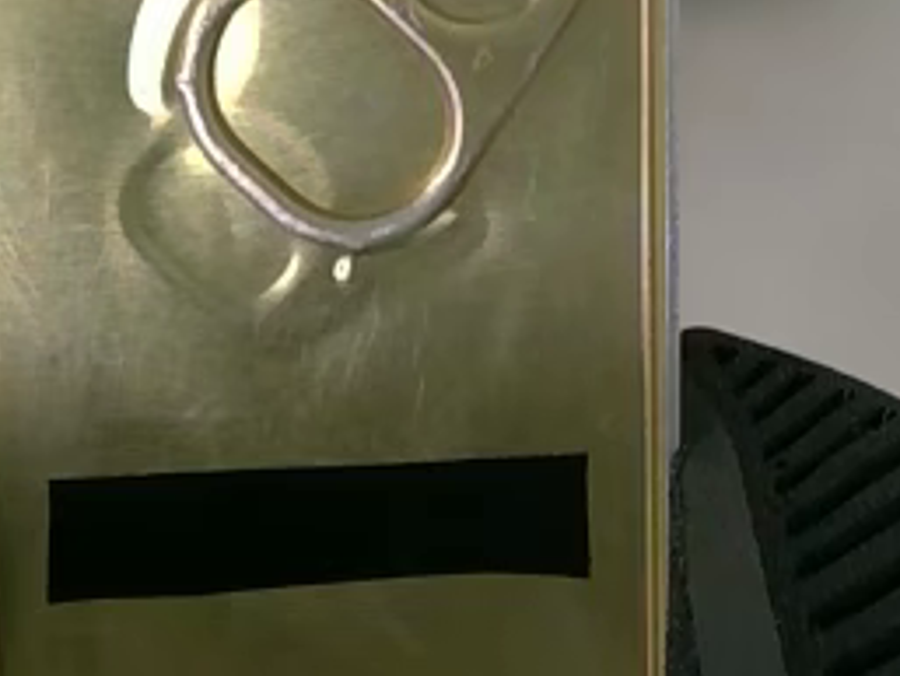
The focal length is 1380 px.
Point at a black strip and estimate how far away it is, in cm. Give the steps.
Pixel: (320, 530)
Opposite edges: (51, 541), (586, 515)
Size in pixels = sqrt((586 - 51)**2 + (541 - 515)**2) = 536 px
Real size ~ 4.0 cm
Distance = focal length * real size / size in pixels = 1380 * 4.0 / 536 = 10.3 cm
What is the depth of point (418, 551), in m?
0.104
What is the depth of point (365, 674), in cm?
10.4
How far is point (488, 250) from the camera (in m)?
0.103
